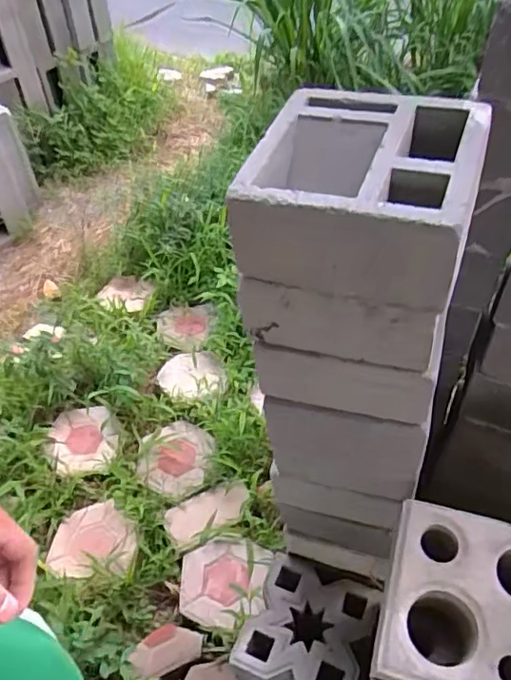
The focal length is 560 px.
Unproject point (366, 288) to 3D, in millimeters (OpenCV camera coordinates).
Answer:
(100, -46, 502)

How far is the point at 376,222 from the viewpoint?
445 mm

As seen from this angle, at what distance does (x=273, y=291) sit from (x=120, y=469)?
91.0cm

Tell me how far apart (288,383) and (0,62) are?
1.890 meters

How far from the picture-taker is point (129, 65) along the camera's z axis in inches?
97.91

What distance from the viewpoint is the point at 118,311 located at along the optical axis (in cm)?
160.4

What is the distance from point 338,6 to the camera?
6.847ft

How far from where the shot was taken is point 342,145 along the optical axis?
57.0cm

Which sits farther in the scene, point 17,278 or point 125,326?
point 17,278

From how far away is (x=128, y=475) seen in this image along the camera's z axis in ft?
4.266

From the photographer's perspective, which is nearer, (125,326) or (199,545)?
(199,545)

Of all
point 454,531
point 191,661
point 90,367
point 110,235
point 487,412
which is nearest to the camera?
point 454,531

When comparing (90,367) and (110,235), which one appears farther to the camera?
(110,235)

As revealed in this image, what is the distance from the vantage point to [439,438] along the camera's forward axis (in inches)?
37.18

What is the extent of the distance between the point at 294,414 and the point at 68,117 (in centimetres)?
190.7

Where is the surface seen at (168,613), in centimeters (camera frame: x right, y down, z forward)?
(-17.9, 56.6, 115.1)

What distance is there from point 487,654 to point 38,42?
7.333 ft

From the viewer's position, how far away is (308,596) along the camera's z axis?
0.946m

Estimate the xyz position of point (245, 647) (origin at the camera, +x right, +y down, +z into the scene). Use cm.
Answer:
(-1.5, 49.5, 89.7)

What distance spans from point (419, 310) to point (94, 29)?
6.988 ft

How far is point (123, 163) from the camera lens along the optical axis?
2147mm

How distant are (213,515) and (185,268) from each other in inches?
29.58

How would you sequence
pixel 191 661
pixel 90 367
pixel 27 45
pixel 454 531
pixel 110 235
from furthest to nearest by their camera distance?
1. pixel 27 45
2. pixel 110 235
3. pixel 90 367
4. pixel 191 661
5. pixel 454 531
